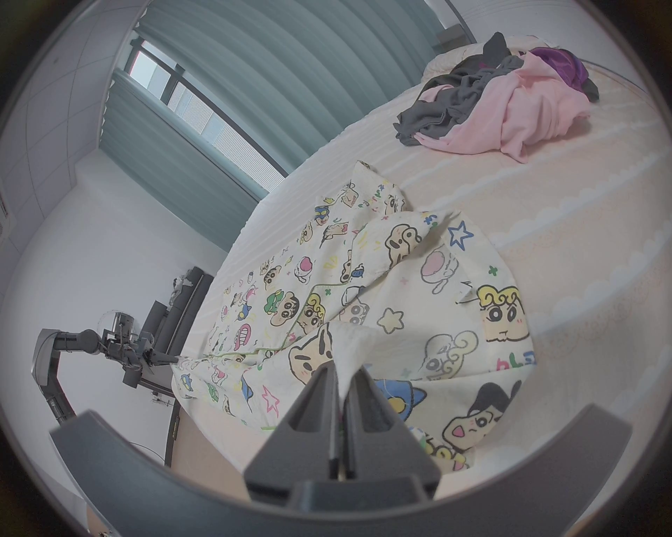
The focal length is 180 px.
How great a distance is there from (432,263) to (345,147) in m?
0.677

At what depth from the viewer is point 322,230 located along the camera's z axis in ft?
1.034

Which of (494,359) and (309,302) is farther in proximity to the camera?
(309,302)

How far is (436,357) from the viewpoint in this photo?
0.109 meters

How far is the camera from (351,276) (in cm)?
20.6

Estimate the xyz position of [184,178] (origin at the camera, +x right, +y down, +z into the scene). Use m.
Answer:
(-1.697, -1.014, 1.537)

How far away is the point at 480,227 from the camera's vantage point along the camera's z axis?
0.138 m

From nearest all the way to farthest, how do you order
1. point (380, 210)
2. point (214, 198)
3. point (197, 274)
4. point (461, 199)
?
1. point (461, 199)
2. point (380, 210)
3. point (214, 198)
4. point (197, 274)

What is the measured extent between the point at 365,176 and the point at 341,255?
0.133 m

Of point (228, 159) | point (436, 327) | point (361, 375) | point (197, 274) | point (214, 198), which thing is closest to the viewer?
point (361, 375)

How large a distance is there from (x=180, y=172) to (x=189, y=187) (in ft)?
0.667

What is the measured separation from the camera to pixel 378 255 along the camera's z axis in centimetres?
18.7

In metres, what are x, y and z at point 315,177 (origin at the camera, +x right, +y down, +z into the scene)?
(-0.075, -0.338, 0.630)

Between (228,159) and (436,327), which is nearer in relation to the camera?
(436,327)

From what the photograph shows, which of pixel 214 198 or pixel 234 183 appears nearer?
pixel 234 183

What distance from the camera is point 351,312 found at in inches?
7.47

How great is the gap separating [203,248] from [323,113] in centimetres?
229.8

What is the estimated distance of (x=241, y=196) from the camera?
5.705ft

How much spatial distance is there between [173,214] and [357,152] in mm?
2807

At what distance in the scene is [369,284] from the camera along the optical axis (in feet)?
0.600

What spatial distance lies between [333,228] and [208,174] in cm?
205.0

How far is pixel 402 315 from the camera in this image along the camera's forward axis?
149mm

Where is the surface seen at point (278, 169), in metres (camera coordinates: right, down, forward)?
(-0.551, -0.955, 1.577)
